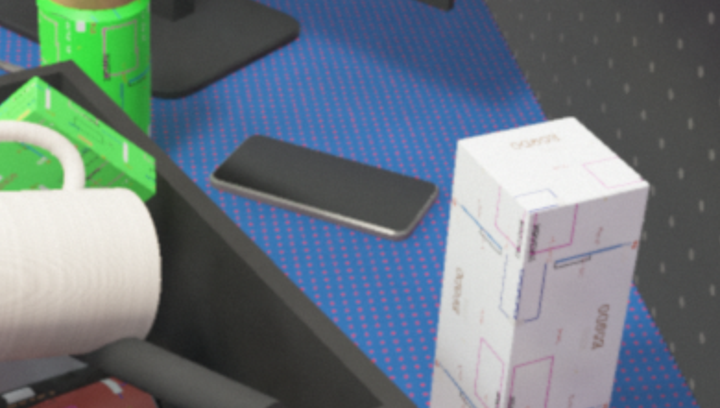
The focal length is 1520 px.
### How far does the camera sit from the box seen at (532, 305)?
75.1 centimeters

### what's the real distance the box seen at (532, 305) to the point at (174, 272)
22.5 centimeters

### depth of the point at (226, 383)
70.2 centimeters

### depth from camera for the point at (2, 69)
117.8 centimeters

